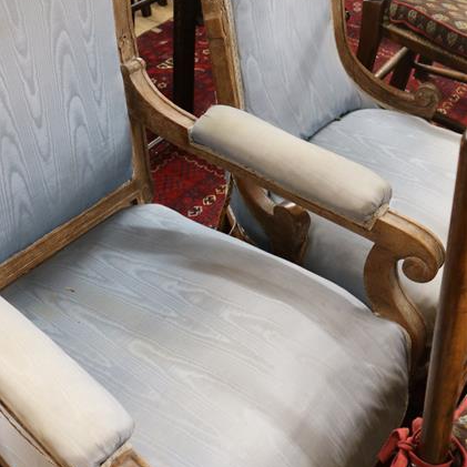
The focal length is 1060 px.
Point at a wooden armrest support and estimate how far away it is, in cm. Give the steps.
Location: (377, 231)
Endpoints: (122, 69), (424, 282)
Apparent span = √((424 - 122)² + (282 - 69)²) = 370 px
Real span ≈ 53.8 cm
Distance from the camera = focal length × real span / apparent span = 1060 × 53.8 / 370 = 154.1 cm
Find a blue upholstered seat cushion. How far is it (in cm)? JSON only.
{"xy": [207, 392], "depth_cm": 141.6}
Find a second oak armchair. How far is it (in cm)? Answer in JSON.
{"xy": [305, 46], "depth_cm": 183.8}
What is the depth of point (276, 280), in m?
1.565
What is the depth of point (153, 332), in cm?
149.5
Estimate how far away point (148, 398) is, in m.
1.414
